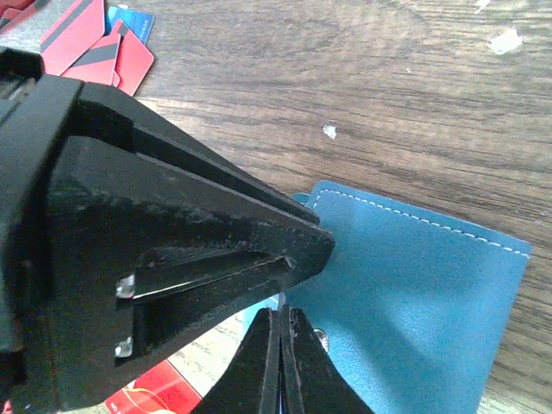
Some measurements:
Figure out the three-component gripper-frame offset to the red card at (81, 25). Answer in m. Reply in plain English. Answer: To get to the red card at (81, 25): 0.147 m to the left, 0.089 m up and 0.206 m forward.
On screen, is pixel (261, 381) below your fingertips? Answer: Yes.
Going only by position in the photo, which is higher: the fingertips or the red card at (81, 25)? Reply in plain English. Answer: In the photo, the red card at (81, 25) appears higher than the fingertips.
